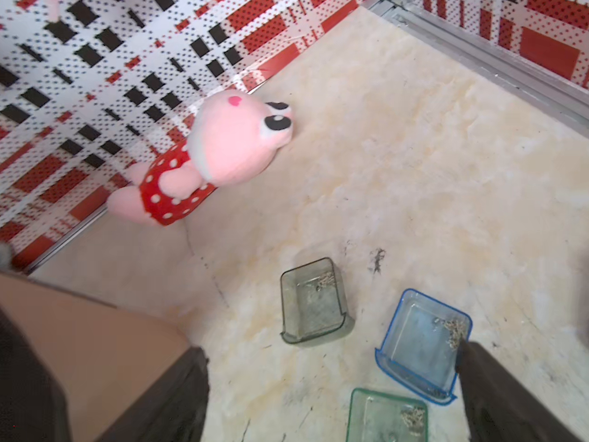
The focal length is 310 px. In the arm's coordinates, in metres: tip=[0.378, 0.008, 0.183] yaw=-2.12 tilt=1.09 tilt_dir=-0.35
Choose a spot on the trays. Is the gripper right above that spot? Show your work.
Trays: at (317, 305)
Where the gripper would land: (416, 399)
Gap right in the picture ≈ -0.075 m
Gap up in the picture ≈ 0.067 m
Picture right, in the arm's axes = (cos(yaw), sin(yaw)) = (cos(-2.12), sin(-2.12)) = (-0.522, -0.853)
Picture up, in the arm's axes = (-sin(yaw), cos(yaw)) = (0.853, -0.522)
Move = gap right × picture right + gap up × picture up = -0.075 × (-0.522, -0.853) + 0.067 × (0.853, -0.522) = (0.096, 0.029) m
Target = tip + move = (0.378, 0.008) + (0.096, 0.029) = (0.474, 0.037) m
Length of the move = √(0.096² + 0.029²) = 0.100 m
Lined up (within 0.02 m)? 0.100 ≥ 0.02, so no
